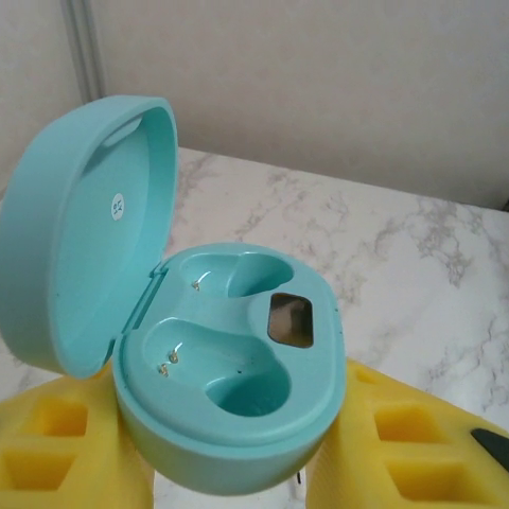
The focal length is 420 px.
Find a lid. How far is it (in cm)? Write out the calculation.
Location: (87, 211)
Edges: (46, 368), (117, 97)
Span in the image = sqrt((117 - 46)^2 + (368 - 97)^2) = 280 px
Physical span ≈ 4.9 cm
Depth = focal length * physical span / span in the image = 420 * 4.9 / 280 = 7.3 cm
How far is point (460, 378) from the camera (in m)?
0.39
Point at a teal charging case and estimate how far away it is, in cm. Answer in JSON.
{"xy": [220, 334], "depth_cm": 7.6}
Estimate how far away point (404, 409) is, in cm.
7.0
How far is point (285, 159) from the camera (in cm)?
74.2
